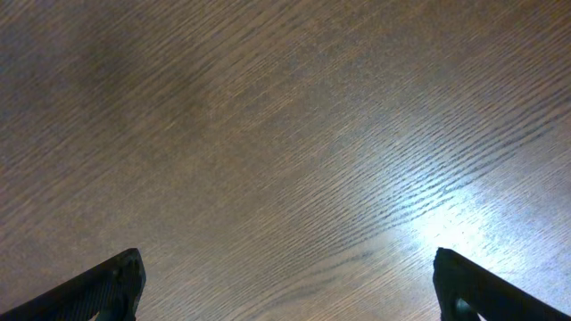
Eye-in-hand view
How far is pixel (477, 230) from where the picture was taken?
around 22.9 centimeters
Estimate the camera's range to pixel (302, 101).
around 20.1 centimeters
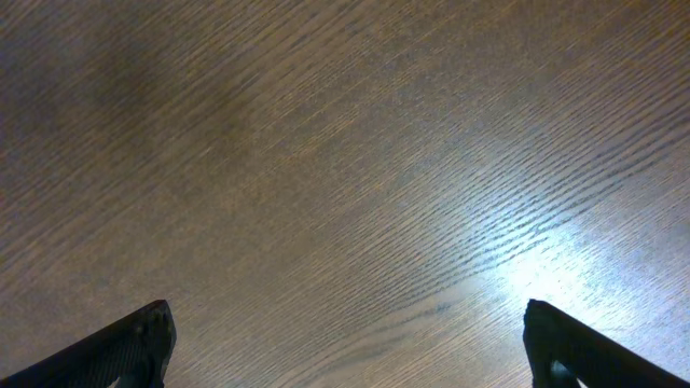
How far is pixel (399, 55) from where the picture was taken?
around 19.5 centimeters
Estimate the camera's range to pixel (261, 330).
around 22.2 centimeters
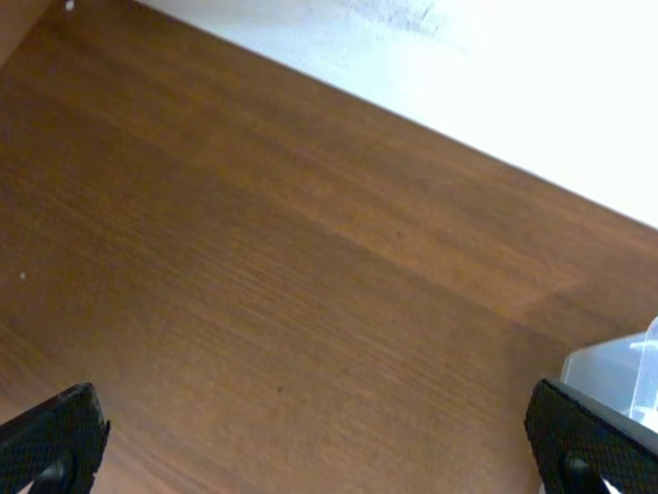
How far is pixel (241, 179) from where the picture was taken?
around 45.4 centimeters
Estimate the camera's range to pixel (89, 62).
around 48.8 centimeters
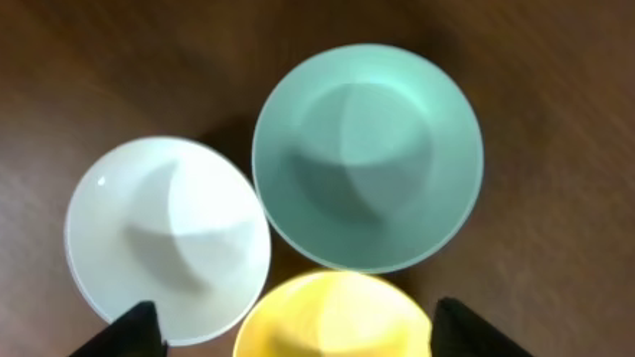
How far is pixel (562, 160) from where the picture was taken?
around 28.4 centimeters
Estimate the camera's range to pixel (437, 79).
around 24.2 centimeters
